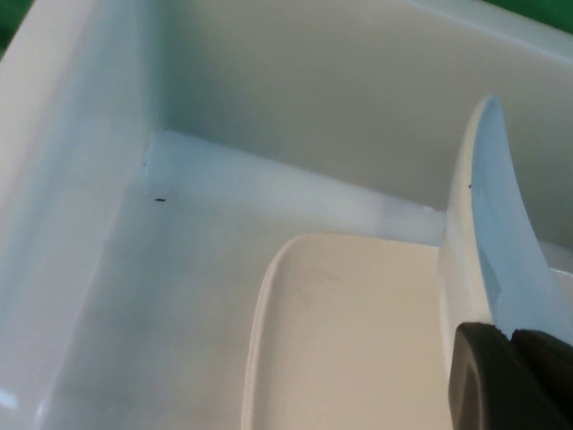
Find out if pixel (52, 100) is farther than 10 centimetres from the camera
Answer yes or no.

yes

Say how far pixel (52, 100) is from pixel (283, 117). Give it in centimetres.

They're about 15.4 centimetres apart.

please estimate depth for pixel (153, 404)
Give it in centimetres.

I'd say 27.4 centimetres.

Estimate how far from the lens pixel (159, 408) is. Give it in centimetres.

Approximately 27.5 centimetres.

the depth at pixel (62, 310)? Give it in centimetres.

Approximately 27.8 centimetres.

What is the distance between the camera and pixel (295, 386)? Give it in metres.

That's 0.271 metres.

